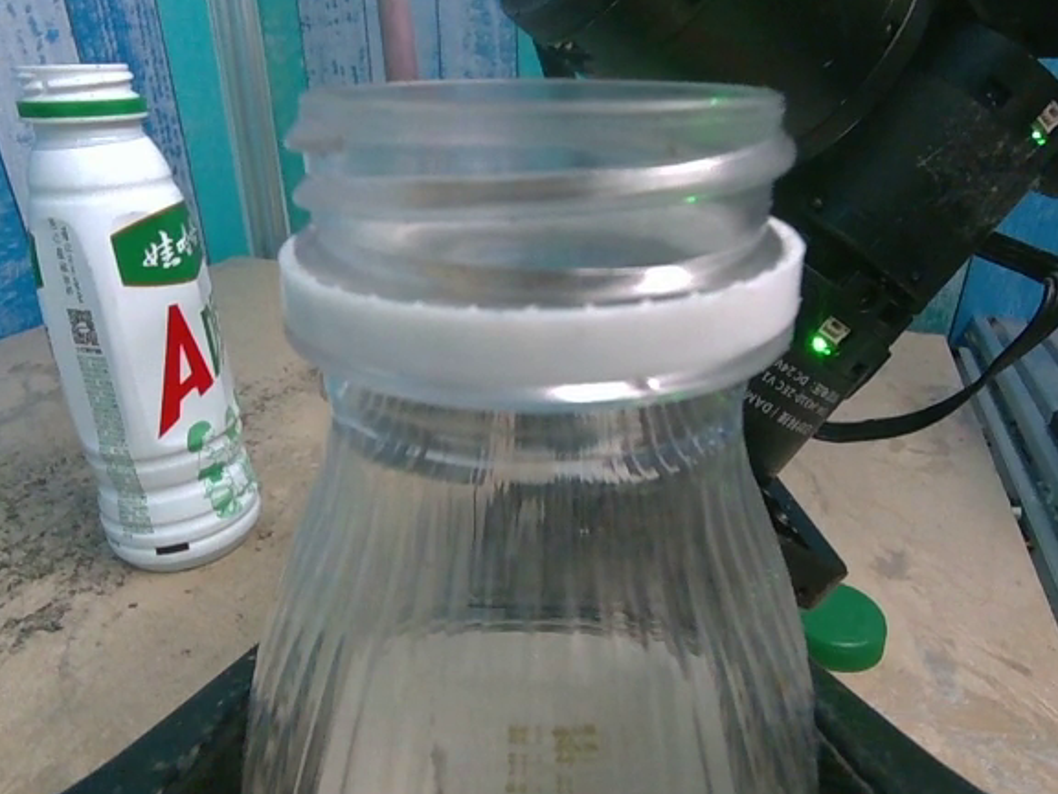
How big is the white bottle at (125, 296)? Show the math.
Actual span ≈ 19.6 cm
Edges: (73, 64), (187, 566)
Span in the image = √((187 - 73)² + (566 - 64)²) = 515 px
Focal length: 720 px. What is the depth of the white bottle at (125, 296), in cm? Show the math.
Distance = focal length × actual span / span in the image = 720 × 19.6 / 515 = 27.4 cm
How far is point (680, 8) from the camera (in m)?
0.11
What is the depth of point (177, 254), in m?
0.27
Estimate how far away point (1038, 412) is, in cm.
45.2
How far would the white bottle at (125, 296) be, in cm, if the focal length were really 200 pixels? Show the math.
Distance = focal length × actual span / span in the image = 200 × 19.6 / 515 = 7.6 cm
